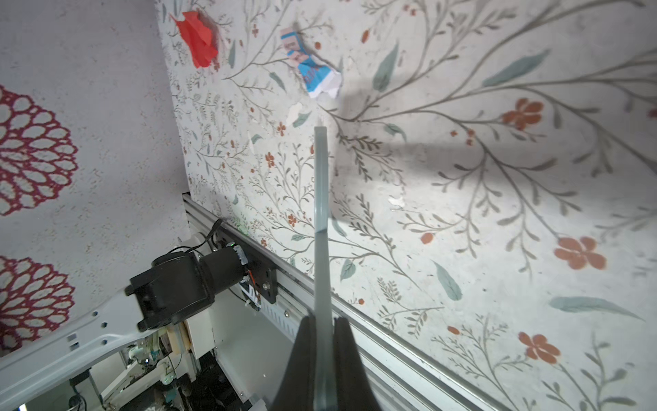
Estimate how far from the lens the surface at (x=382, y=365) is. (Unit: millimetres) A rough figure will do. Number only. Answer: 244
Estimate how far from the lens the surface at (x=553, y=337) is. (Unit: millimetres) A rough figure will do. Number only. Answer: 136
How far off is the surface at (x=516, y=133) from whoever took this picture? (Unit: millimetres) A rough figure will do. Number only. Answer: 126
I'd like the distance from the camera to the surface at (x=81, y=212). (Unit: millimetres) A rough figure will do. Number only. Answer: 481
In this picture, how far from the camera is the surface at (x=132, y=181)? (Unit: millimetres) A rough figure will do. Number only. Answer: 530
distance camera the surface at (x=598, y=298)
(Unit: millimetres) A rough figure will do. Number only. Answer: 119
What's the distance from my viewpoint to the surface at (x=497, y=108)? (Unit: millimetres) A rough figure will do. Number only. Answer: 129
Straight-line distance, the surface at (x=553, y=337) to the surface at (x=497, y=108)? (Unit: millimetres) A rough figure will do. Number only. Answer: 130
